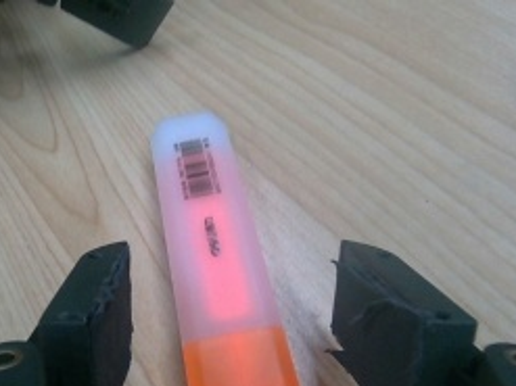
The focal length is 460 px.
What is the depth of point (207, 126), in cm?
14.7
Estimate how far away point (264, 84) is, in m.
0.175
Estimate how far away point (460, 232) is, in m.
0.129
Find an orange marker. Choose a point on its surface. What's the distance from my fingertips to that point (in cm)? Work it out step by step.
Where the fingertips would meet: at (231, 276), depth ≈ 11.2 cm
Orange marker: at (224, 303), depth ≈ 11.1 cm
Forward = object depth − fingertip depth = 11.1 − 11.2 = -0.1 cm
Right of the fingertips ≈ -0.2 cm
Down from the fingertips ≈ 0.7 cm
Straight-line distance = √(forward² + right² + down²) = √((-0.1)² + (-0.2)² + 0.7²) = 0.7 cm
